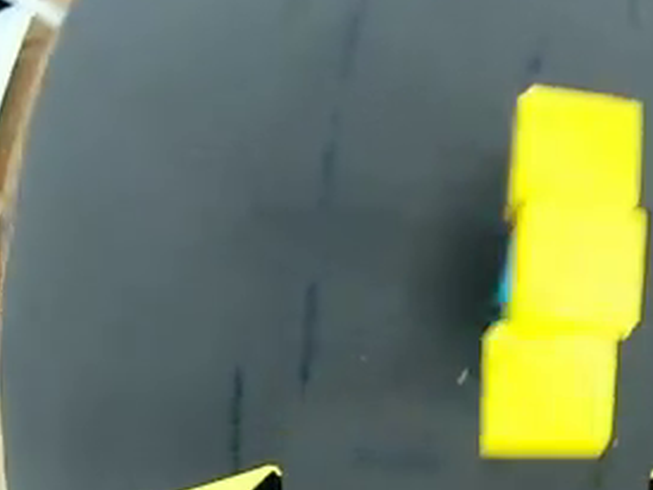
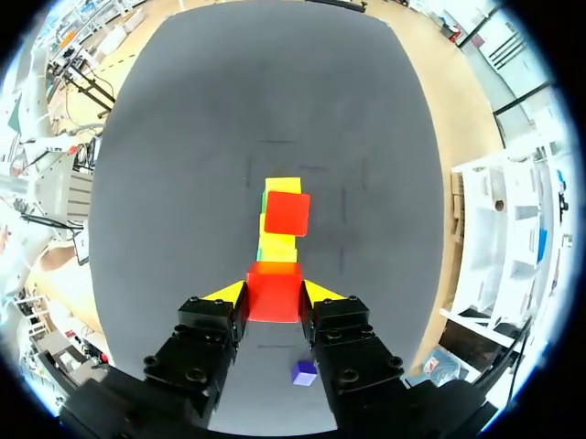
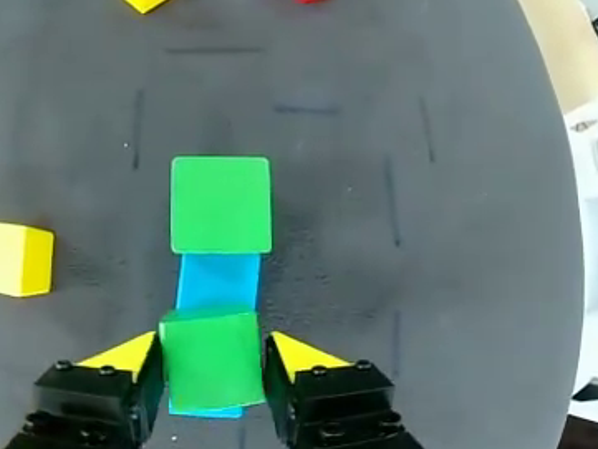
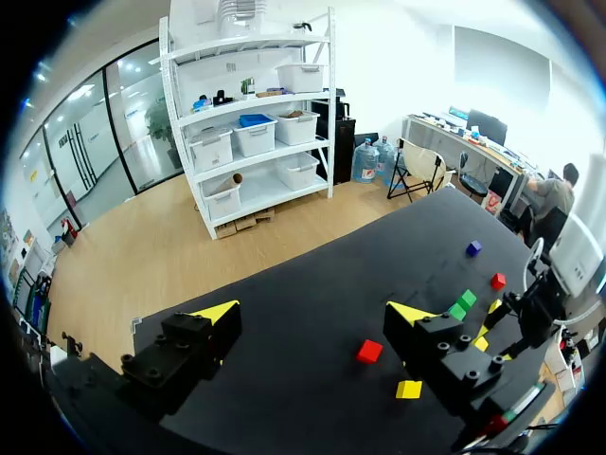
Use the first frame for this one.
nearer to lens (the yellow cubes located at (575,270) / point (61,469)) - the yellow cubes located at (575,270)
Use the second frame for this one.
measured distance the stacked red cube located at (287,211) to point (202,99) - 0.258 meters
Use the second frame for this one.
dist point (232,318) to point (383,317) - 0.283 meters
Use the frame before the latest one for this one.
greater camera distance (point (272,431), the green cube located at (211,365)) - point (272,431)
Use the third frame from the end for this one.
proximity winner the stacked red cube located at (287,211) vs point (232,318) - point (232,318)
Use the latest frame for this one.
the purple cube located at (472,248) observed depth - 0.409 meters
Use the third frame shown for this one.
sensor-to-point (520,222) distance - 0.206 meters
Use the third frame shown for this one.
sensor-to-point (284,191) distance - 0.168 meters
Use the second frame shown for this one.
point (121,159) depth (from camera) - 0.246 meters
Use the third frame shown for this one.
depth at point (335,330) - 0.166 meters
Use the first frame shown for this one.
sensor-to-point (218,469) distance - 0.221 meters
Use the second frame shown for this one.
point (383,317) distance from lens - 0.248 meters
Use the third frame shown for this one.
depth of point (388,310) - 0.174 meters
